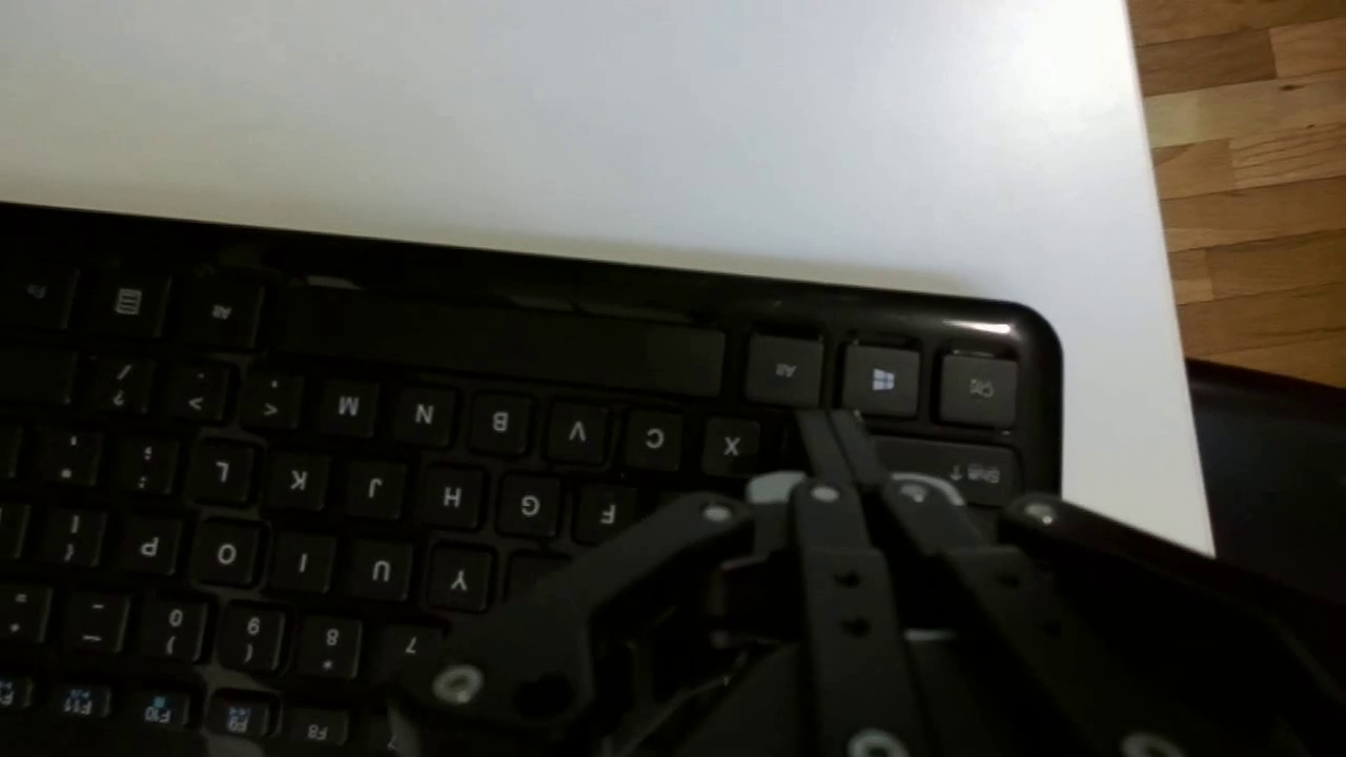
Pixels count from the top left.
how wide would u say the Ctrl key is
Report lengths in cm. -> approximately 1.9 centimetres
